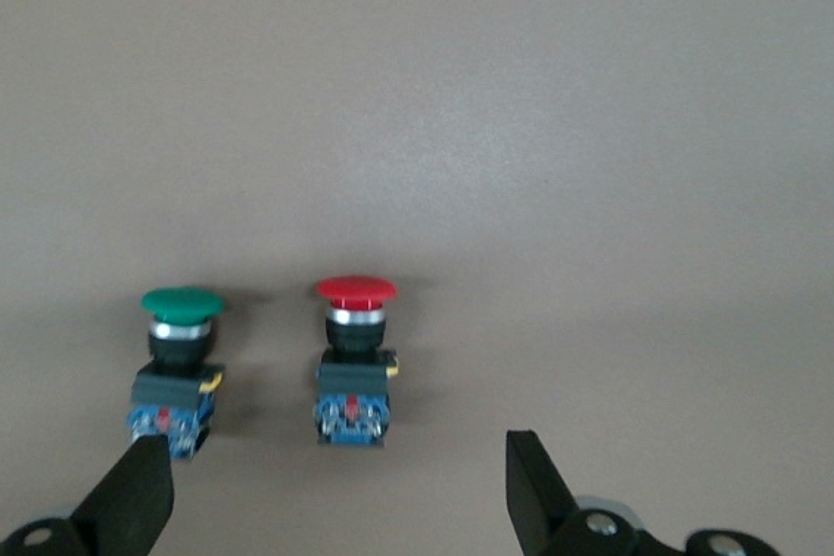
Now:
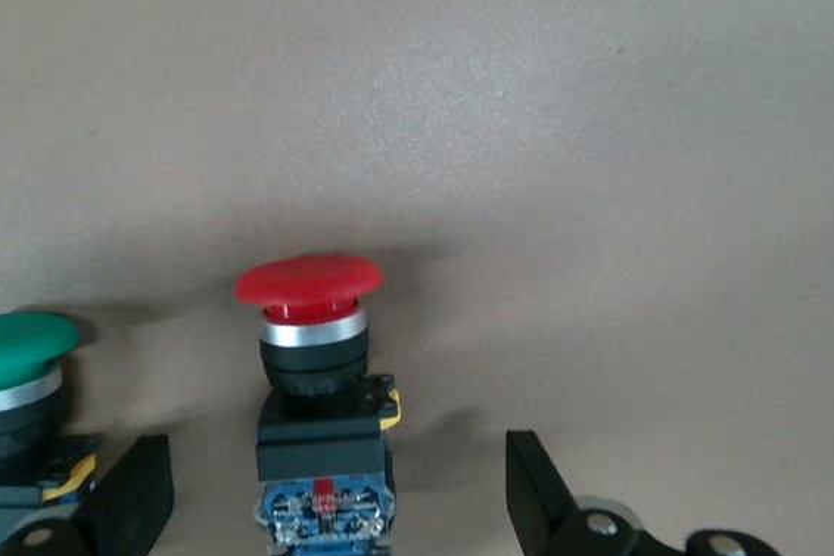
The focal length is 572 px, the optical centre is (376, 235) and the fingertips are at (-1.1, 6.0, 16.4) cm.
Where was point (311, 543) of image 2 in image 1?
[341, 432]
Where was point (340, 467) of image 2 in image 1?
[362, 391]
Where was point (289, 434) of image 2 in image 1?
[336, 369]
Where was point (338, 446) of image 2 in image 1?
[362, 380]
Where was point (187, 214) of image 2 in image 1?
[288, 245]
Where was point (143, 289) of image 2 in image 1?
[258, 284]
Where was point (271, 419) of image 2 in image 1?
[327, 360]
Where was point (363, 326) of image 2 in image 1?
[383, 317]
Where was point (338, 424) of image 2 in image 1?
[363, 367]
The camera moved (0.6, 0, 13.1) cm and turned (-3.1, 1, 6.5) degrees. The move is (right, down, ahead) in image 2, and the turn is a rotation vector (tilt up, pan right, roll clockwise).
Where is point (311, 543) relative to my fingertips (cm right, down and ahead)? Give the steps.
In image 1: (341, 432)
Lens distortion: small
With the camera's turn undone = (341, 432) rotated by (3.1, -1, -6.5) degrees = (352, 401)
Disparity in y = 401 - 543 = -142 px
Pixels from centre = 401 - 235 = 166 px
Depth = (focal length · move down - pixels from centre · move ahead) / disparity = (572 · 0 - 166 · 13.1) / (-142) = (0 - 2174.6) / (-142) = -2174.6 / (-142) = 15.3 cm
Right of the camera = (x - centre x) · depth / focal length = (311 - 376) · 15.3 / 572 = -1.7 cm
Down from the camera = (y - centre y) · depth / focal length = (543 - 235) · 15.3 / 572 = 8.2 cm
Offset = (right, down, depth) - fingertips = (-1.7, 8.2, 15.3) - (-1.1, 6.0, 16.4) = (-0.6, 2.2, -1.1) cm
Would the fingertips close on that exact spot? no
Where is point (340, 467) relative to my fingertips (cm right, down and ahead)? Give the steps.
In image 1: (362, 391)
Lens distortion: small
With the camera's turn undone = (362, 391) rotated by (3.1, -1, -6.5) degrees = (368, 359)
Disparity in y = 359 - 467 = -108 px
Pixels from centre = 359 - 235 = 124 px
Depth = (focal length · move down - pixels from centre · move ahead) / disparity = (572 · 0 - 124 · 13.1) / (-108) = (0 - 1624.4) / (-108) = -1624.4 / (-108) = 15.0 cm
Right of the camera = (x - centre x) · depth / focal length = (340 - 376) · 15.0 / 572 = -0.9 cm
Down from the camera = (y - centre y) · depth / focal length = (467 - 235) · 15.0 / 572 = 6.1 cm
Offset = (right, down, depth) - fingertips = (-0.9, 6.1, 15.0) - (-1.1, 6.0, 16.4) = (0.2, 0.1, -1.4) cm
Would the fingertips close on that exact spot? yes
